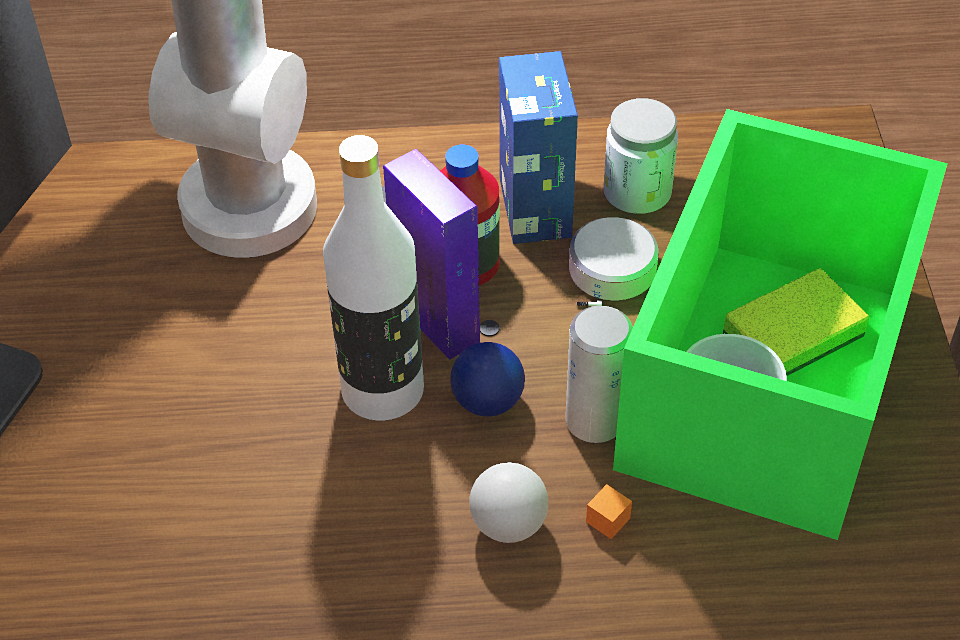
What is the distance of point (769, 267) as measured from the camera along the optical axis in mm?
1510

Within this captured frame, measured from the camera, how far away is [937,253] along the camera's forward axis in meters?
2.423

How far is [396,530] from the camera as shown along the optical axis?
4.349 ft

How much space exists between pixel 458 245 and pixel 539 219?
0.647 feet

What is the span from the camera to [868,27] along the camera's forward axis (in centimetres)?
277.7

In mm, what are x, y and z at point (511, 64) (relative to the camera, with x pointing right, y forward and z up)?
(30, 1463, 241)

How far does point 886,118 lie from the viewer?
262.3 centimetres

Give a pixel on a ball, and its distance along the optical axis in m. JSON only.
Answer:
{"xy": [508, 502], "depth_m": 1.269}

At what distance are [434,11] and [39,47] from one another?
4.817 ft

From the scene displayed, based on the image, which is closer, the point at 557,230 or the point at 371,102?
the point at 557,230

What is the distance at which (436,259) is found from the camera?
1.353 meters

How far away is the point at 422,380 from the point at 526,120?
0.255 meters

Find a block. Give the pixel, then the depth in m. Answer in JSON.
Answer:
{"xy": [608, 511], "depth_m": 1.303}

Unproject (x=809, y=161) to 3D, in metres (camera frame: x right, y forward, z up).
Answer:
(0.298, 1.401, 0.143)

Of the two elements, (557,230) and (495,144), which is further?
(495,144)

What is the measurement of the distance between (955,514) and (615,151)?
466 mm

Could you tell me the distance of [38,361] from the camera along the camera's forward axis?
4.719 ft

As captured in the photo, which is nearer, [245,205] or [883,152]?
[883,152]

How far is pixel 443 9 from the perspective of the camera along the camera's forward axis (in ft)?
9.271
